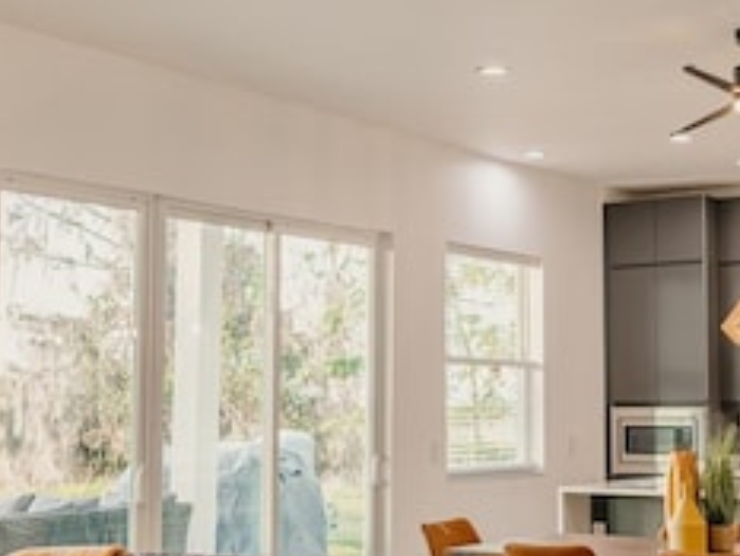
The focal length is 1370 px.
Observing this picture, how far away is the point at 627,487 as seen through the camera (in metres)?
7.30

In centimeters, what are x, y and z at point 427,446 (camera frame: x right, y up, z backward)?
(33, -95, -773)

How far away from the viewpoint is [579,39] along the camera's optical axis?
5.64m

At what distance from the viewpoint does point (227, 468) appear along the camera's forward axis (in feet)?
21.7

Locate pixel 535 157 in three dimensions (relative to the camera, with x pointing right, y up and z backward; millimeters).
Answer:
(1023, 744, -8392)

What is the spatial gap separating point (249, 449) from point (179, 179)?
4.48ft

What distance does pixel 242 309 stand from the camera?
266 inches

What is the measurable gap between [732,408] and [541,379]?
146 cm

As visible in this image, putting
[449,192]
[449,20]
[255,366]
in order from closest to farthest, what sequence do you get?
[449,20] → [255,366] → [449,192]

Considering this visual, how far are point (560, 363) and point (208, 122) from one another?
135 inches

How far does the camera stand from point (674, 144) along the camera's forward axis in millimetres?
7892

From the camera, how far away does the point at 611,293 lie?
31.4 ft

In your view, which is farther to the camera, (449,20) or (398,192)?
(398,192)

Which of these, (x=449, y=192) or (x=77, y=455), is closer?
(x=77, y=455)

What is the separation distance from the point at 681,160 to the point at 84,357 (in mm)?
4120

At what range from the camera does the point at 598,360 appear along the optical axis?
942 cm

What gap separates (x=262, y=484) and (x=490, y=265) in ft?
8.03

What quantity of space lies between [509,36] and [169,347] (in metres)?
2.11

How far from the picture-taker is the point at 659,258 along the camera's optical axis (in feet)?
30.8

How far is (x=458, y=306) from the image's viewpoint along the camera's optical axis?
8.23m

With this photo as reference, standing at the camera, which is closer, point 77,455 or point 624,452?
point 77,455

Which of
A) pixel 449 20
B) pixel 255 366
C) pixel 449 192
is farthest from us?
pixel 449 192

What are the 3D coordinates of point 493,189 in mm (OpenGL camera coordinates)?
(773, 551, -8452)
